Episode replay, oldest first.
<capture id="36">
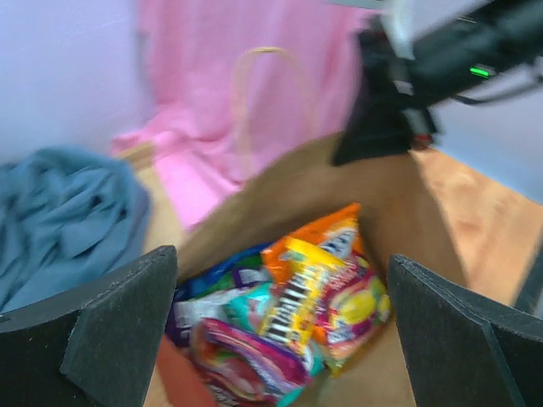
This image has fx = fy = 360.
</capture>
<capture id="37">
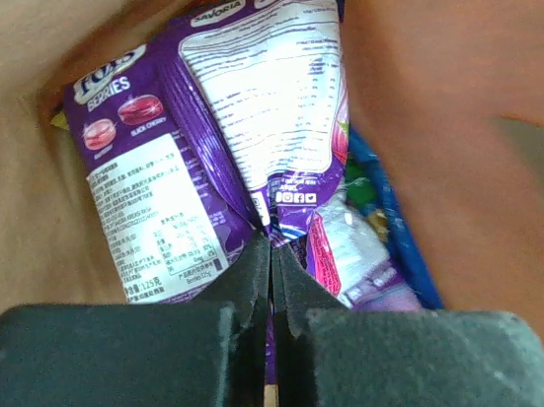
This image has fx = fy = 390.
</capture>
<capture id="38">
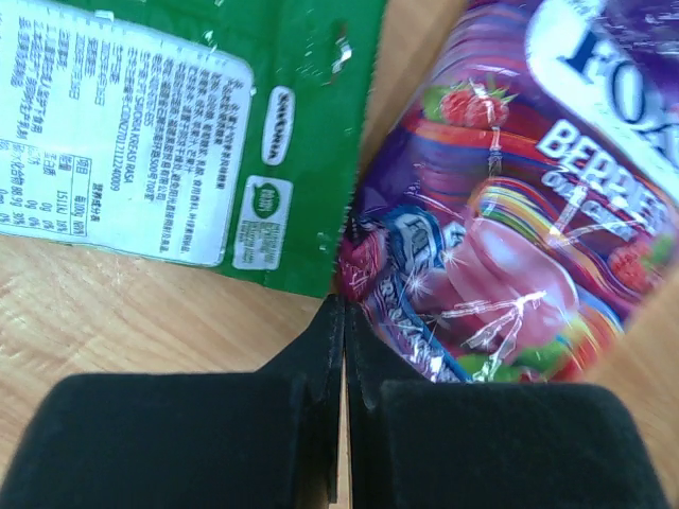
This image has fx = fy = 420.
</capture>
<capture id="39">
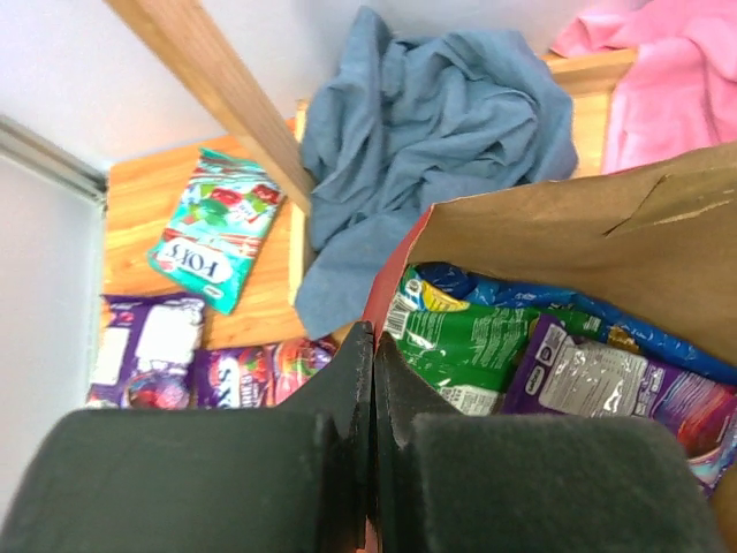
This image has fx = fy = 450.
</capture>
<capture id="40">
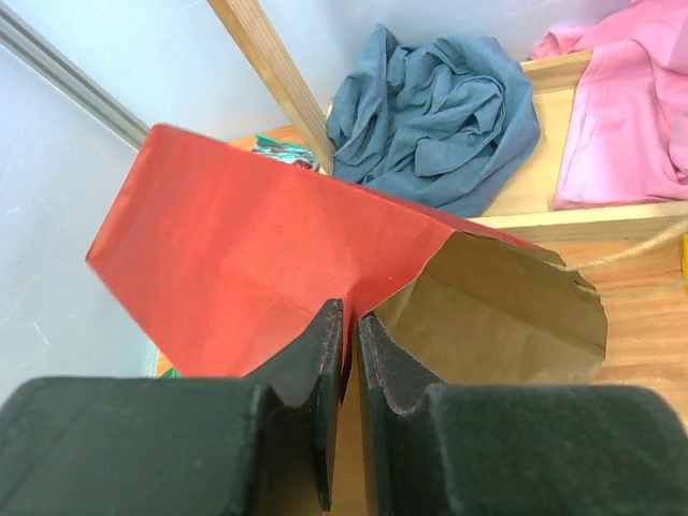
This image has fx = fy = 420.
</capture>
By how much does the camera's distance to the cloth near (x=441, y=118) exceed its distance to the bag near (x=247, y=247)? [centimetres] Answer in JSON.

{"value_cm": 30}

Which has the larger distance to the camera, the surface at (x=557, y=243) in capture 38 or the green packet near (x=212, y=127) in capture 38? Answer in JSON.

{"value": "surface at (x=557, y=243) in capture 38"}

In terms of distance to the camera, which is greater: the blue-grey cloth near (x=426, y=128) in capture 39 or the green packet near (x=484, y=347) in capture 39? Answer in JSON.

{"value": "blue-grey cloth"}

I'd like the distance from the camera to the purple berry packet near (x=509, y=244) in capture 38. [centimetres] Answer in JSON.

{"value_cm": 13}

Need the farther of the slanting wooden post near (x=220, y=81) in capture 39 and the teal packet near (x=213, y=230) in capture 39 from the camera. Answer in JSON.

{"value": "teal packet"}

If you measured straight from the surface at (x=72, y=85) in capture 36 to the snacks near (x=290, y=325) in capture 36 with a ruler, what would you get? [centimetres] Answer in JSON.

{"value_cm": 50}

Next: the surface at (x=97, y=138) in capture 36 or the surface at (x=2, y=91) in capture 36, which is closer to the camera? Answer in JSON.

{"value": "surface at (x=2, y=91) in capture 36"}

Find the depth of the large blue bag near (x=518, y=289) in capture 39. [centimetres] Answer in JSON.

{"value_cm": 33}

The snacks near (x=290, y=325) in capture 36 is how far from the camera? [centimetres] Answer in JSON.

{"value_cm": 37}

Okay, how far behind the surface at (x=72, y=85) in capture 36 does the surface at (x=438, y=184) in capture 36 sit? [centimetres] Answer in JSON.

{"value_cm": 15}

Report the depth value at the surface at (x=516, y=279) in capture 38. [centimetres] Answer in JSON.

{"value_cm": 13}

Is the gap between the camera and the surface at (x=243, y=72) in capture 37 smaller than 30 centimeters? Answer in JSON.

{"value": true}

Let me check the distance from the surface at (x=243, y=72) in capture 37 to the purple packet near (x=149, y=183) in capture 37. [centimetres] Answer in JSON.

{"value_cm": 5}

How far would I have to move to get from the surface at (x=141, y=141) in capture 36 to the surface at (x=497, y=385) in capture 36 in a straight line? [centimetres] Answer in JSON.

{"value_cm": 70}

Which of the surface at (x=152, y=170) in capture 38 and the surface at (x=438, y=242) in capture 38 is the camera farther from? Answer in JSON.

{"value": "surface at (x=438, y=242) in capture 38"}

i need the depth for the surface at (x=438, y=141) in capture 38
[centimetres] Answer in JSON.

{"value_cm": 12}

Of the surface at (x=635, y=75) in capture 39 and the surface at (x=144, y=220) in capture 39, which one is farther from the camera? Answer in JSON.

{"value": "surface at (x=144, y=220) in capture 39"}

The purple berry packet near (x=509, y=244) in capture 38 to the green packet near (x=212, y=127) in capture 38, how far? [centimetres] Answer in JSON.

{"value_cm": 10}

